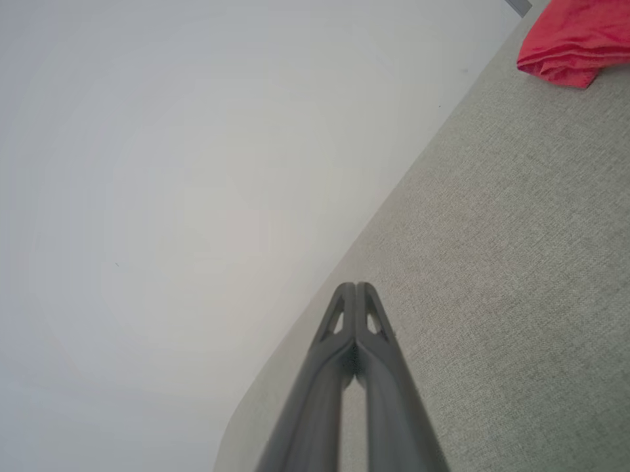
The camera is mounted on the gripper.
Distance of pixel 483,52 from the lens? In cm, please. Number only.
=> 48.7
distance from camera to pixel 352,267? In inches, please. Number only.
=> 16.6
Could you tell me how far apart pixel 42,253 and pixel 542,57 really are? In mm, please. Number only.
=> 868
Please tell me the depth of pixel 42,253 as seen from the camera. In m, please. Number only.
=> 0.692
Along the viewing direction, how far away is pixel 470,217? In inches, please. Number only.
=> 9.1
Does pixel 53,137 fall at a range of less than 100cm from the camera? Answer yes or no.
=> yes
